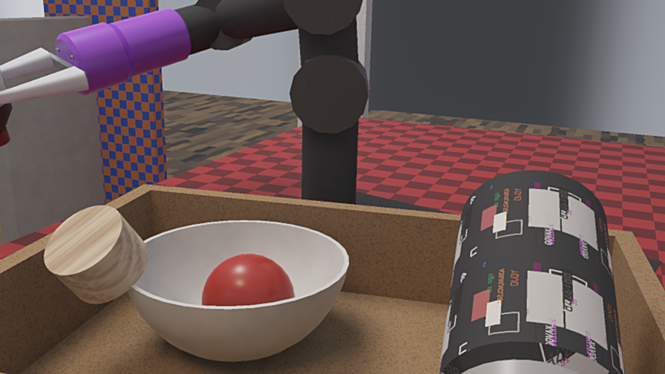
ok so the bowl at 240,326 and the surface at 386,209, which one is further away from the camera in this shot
the surface at 386,209
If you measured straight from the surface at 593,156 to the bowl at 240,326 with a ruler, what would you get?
822 millimetres
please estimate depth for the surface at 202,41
757 millimetres
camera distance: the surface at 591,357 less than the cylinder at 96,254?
yes
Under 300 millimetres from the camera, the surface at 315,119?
no
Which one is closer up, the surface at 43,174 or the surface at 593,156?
the surface at 593,156
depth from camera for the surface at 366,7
1704 millimetres
